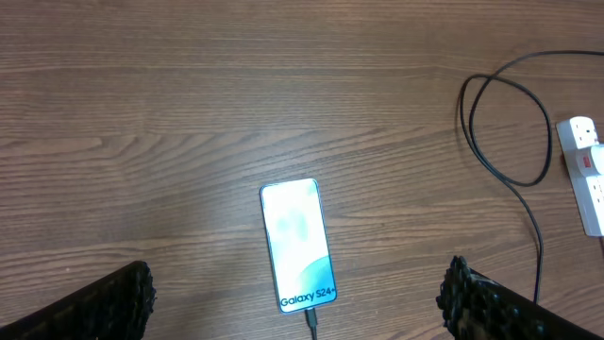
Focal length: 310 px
[request] Next: point (583, 83) or point (145, 49), which is closer to the camera?
[reply] Point (145, 49).
[request] Please identify which of point (305, 75) and point (294, 313) is nearest the camera.
[reply] Point (294, 313).
[request] Please tell me the depth of point (78, 144) as seen from the camera. Use inches.
[reply] 13.8 inches.
[request] How long would a straight line from point (305, 75) to point (145, 49) be, in inches?
[reply] 8.3 inches.
[request] Point (366, 203) or point (109, 293), farther from camera?
[reply] Point (366, 203).
[request] If I drew a straight line from point (583, 83) to point (78, 144), how long would it be, in inches?
[reply] 33.7 inches.
